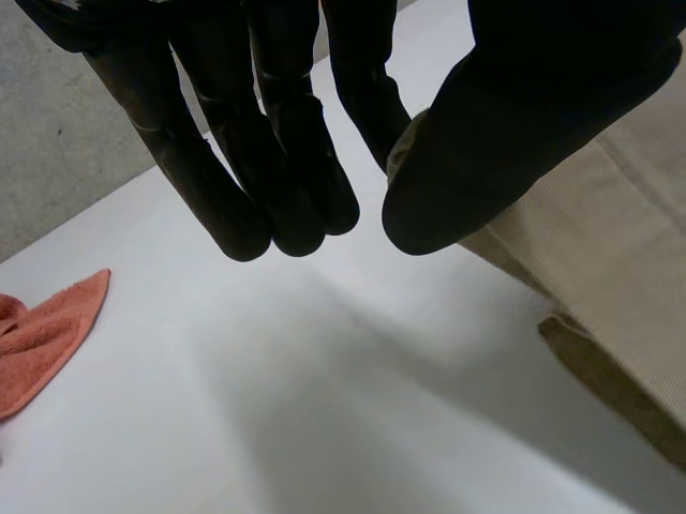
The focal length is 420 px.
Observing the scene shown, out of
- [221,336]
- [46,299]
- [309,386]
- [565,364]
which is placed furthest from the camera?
[46,299]

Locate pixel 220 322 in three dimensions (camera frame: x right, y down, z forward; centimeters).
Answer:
(-8.2, 4.2, 28.0)

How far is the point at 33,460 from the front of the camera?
249mm

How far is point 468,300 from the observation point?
0.218 metres

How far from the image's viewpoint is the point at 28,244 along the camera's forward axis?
22.60 inches

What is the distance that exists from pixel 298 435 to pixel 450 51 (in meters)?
0.484

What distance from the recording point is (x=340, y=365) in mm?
218

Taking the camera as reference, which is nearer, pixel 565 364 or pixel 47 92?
pixel 565 364

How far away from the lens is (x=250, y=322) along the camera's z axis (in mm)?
269

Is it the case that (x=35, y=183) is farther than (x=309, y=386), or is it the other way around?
(x=35, y=183)

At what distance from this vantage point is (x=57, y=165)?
565 mm

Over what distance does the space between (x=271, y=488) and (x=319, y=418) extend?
0.119ft

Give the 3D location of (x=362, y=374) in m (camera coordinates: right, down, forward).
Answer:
(0.009, 0.056, 0.209)

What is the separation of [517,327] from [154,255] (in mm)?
327

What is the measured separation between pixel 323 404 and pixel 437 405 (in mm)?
56

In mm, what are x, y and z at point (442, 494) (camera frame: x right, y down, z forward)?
(37, 88, 157)

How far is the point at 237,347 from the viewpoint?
25.7cm

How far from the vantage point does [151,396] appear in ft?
0.831

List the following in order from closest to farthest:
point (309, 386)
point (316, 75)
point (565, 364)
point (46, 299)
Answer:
point (565, 364)
point (309, 386)
point (46, 299)
point (316, 75)

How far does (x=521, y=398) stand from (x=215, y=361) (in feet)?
0.564

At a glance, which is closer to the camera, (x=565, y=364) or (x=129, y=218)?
(x=565, y=364)

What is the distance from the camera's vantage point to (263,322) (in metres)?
0.264

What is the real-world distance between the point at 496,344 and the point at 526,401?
0.099 ft
